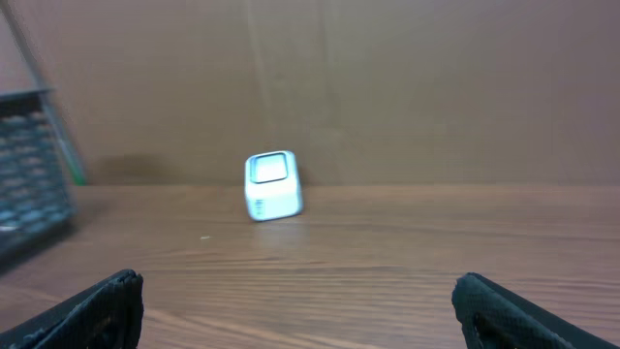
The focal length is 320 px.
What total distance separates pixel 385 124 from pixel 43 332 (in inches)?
22.92

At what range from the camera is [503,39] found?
0.48 metres

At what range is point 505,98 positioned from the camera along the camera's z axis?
51.2 centimetres

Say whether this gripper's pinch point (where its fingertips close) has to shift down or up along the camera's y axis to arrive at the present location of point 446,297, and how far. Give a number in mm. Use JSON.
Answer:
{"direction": "down", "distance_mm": 101}

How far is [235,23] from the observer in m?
0.61

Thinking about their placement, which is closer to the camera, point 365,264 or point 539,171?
point 365,264

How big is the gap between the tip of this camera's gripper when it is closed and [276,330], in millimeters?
276

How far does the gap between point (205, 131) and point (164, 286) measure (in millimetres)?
403

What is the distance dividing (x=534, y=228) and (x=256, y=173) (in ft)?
1.46

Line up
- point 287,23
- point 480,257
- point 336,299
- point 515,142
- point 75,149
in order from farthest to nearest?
point 75,149 > point 287,23 > point 515,142 > point 480,257 > point 336,299

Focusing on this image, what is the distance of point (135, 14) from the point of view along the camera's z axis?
2.244ft

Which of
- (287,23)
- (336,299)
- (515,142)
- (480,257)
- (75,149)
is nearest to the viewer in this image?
(336,299)

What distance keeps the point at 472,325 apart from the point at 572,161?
583mm

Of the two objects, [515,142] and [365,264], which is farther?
[515,142]

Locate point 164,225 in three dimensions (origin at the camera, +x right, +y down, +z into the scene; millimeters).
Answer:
(-278, 101, 609)

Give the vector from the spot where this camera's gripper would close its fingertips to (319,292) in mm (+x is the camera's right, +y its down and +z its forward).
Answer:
(15, 108, 283)

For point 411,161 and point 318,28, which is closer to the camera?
point 318,28

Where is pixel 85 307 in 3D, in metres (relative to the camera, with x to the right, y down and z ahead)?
(-0.048, 0.029, 0.068)

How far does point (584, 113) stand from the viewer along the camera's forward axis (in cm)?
48.5

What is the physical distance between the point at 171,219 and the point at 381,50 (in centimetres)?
51.0

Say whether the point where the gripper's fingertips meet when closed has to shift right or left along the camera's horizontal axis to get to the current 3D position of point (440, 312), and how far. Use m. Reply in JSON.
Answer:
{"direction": "right", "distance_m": 0.139}

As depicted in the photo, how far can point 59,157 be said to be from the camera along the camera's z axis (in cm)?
59.1

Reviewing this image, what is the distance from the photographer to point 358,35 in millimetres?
548

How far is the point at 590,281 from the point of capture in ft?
1.09

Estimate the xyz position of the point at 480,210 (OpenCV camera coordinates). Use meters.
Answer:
(0.273, 0.059, 0.493)

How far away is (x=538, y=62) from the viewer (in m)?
0.48
